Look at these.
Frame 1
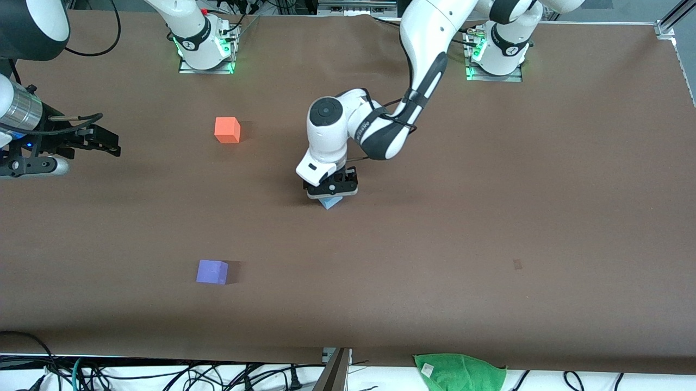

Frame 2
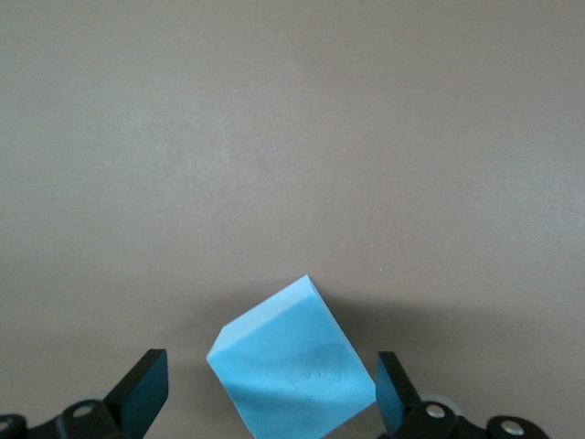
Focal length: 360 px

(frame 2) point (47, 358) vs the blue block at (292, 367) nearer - The blue block at (292, 367)
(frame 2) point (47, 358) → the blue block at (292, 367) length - 157 millimetres
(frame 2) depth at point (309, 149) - 207 millimetres
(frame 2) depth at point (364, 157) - 207 millimetres
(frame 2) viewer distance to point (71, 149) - 210 millimetres
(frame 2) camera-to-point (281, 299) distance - 185 millimetres
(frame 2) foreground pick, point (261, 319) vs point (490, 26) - Point (261, 319)
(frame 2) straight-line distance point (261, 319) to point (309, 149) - 100 millimetres
